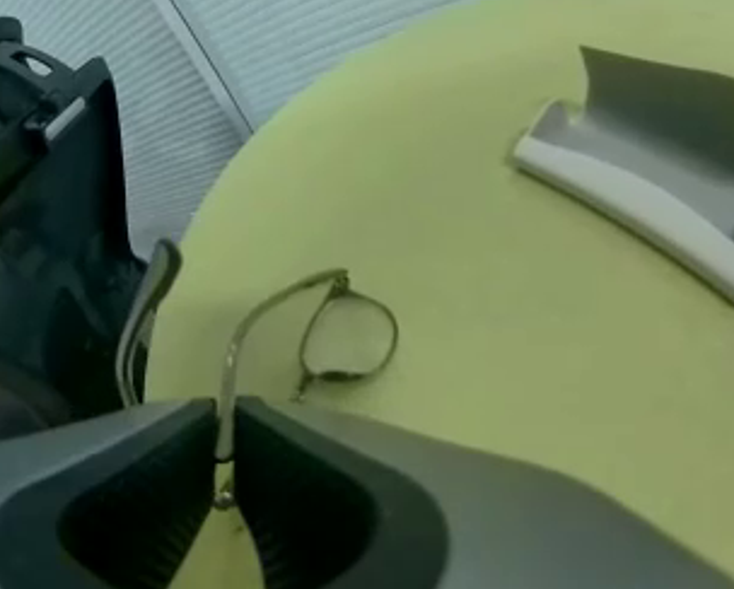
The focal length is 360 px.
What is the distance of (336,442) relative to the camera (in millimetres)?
87

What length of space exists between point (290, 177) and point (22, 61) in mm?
314

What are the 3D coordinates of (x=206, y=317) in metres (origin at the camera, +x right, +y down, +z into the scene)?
(-0.111, 0.020, 0.245)

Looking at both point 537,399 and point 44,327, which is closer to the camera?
point 537,399

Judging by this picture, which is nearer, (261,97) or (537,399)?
(537,399)

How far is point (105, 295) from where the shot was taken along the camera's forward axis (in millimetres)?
535

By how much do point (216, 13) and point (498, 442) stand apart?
72.5 centimetres

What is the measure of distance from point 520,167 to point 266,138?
28.1 cm

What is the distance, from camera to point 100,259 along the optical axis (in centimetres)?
52.1

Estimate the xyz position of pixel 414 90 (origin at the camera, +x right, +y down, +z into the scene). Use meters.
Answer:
(0.060, -0.203, 0.354)

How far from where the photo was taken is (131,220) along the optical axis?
96.0cm

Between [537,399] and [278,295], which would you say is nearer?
[537,399]

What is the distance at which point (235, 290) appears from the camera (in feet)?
0.835

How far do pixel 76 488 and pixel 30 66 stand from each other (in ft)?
1.425

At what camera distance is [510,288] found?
0.671ft

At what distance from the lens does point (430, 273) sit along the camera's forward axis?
224mm

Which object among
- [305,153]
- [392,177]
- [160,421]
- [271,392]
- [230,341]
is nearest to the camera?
[160,421]

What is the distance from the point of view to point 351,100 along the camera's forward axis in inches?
15.09

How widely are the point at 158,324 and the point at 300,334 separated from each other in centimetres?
12.2

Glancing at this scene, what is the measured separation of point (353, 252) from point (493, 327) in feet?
0.326

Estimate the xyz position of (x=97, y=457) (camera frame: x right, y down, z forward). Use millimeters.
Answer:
(-52, 38, 61)

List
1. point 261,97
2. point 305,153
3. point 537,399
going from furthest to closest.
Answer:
point 261,97 → point 305,153 → point 537,399

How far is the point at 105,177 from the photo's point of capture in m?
0.471
